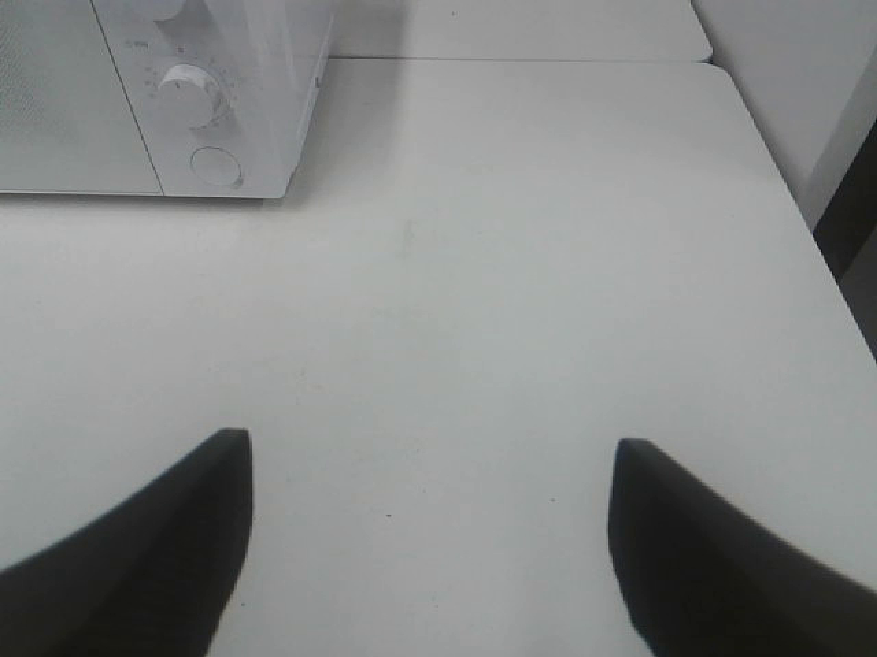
**Question:** How wide must the gripper open to fit around the dial at pixel <193, 101>?
[A] 1.6 inches
[B] 2.7 inches
**Answer:** A

**Question:** The round button at pixel <214, 164> width?
[A] 0.6 inches
[B] 1.4 inches
**Answer:** B

**Question:** Give the depth of the round button at pixel <214, 164> relative to the camera.
[A] 19.7 inches
[B] 56.2 inches
[C] 94.9 inches
[D] 33.3 inches
**Answer:** A

**Question:** Depth to the dial at pixel <193, 101>, please.
[A] 17.6 inches
[B] 47.6 inches
[C] 28.9 inches
**Answer:** A

